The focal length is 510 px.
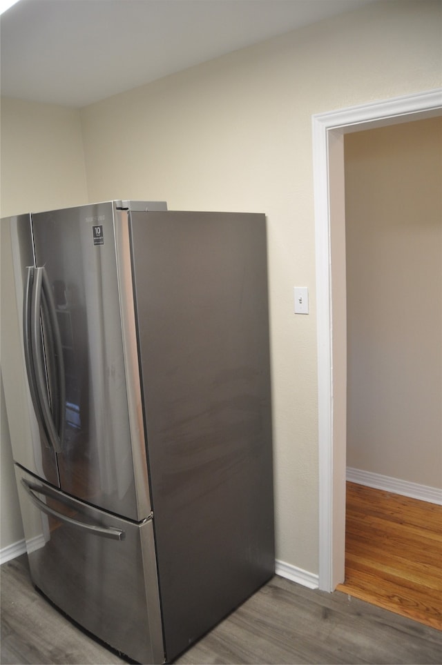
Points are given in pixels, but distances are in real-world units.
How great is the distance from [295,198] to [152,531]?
144 cm

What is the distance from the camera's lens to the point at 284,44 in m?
2.09

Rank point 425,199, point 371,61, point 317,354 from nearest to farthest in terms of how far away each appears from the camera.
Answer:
point 371,61 < point 317,354 < point 425,199

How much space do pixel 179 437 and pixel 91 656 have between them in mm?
976

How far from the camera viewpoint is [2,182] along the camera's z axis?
2.71 metres

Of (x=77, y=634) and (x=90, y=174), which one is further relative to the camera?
(x=90, y=174)

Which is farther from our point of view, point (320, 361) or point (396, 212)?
point (396, 212)

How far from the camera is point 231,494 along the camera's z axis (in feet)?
7.26

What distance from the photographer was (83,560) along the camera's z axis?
2076 millimetres

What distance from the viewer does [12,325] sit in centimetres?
222

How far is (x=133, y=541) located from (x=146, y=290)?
918mm

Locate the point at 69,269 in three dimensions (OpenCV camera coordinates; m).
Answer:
(-0.55, -0.23, 1.88)

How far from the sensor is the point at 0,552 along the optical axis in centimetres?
274

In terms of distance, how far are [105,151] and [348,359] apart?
195cm

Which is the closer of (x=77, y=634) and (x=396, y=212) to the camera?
(x=77, y=634)

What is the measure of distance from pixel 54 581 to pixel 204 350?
1.26 m

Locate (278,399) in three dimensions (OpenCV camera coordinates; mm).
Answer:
(268, 310, 2391)

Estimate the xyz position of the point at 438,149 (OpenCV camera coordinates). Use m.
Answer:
(1.19, -1.00, 2.80)

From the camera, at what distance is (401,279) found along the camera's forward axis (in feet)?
9.97

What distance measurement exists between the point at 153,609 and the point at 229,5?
2.19m

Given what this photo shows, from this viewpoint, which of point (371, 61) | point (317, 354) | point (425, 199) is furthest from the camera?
point (425, 199)

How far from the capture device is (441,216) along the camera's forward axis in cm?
284

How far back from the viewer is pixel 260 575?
94.6 inches
